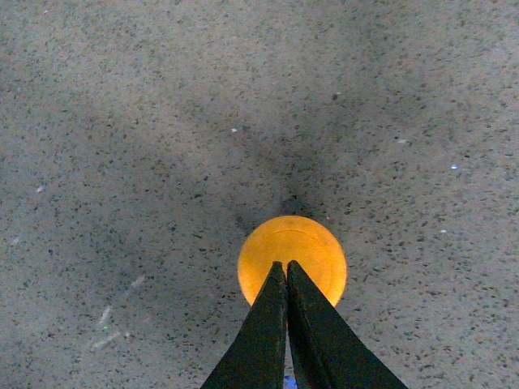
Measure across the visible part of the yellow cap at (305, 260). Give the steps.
Physical size ≈ 3.9 cm
Opposite edges: (238, 260), (345, 261)
Size in the image = √((345 − 238)² + (261 − 260)²) = 107 px
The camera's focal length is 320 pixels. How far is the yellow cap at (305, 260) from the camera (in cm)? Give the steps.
Distance = focal length × physical size ÷ size in the image = 320 × 3.9 ÷ 107 = 11.7 cm
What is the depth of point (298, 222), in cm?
12.1
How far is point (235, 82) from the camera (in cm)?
19.6
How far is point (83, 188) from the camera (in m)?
0.205
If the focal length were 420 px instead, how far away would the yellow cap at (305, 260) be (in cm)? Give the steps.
Distance = focal length × physical size ÷ size in the image = 420 × 3.9 ÷ 107 = 15.3 cm
